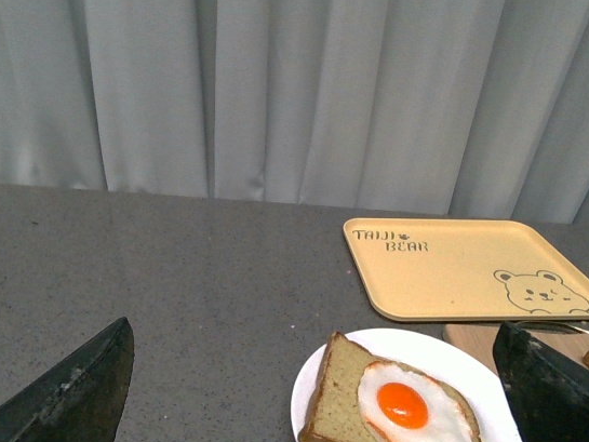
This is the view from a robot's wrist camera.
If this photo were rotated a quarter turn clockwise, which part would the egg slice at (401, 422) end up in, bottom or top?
bottom
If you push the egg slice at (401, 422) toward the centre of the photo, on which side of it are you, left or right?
right
